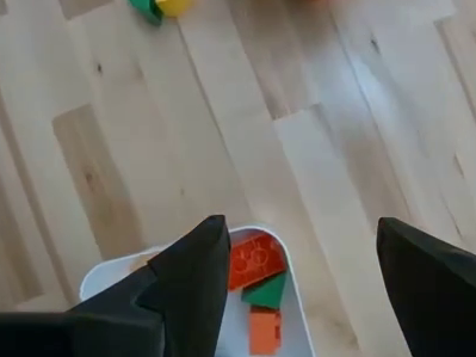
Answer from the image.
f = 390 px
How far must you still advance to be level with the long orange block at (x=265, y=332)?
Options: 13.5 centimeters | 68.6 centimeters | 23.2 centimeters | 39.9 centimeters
13.5 centimeters
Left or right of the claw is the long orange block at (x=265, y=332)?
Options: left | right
left
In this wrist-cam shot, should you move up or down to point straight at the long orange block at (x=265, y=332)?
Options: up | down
down
